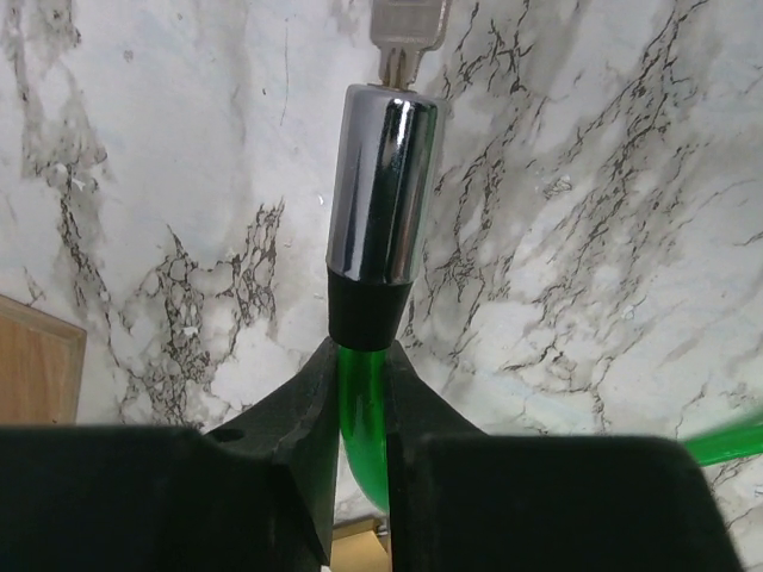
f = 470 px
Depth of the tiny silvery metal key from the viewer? 9.0 centimeters
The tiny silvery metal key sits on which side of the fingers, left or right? right
